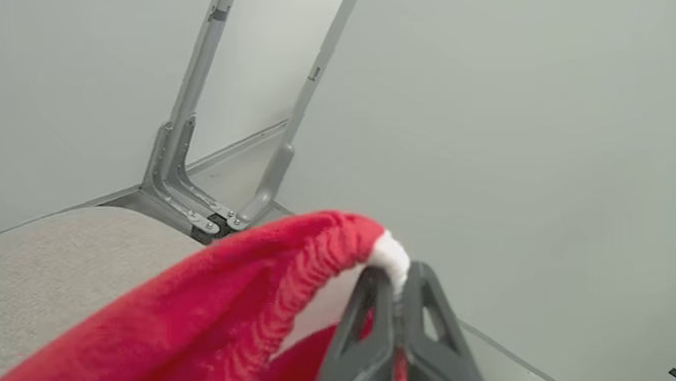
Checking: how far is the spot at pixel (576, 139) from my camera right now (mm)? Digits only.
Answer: 744
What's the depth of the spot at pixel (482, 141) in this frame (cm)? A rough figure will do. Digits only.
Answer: 79
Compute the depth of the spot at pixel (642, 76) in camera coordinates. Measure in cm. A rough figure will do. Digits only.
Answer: 69
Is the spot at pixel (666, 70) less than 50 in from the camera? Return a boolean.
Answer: true
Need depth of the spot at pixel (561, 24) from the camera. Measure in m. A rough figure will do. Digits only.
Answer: 0.71
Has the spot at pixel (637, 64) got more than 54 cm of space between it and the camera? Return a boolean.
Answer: true
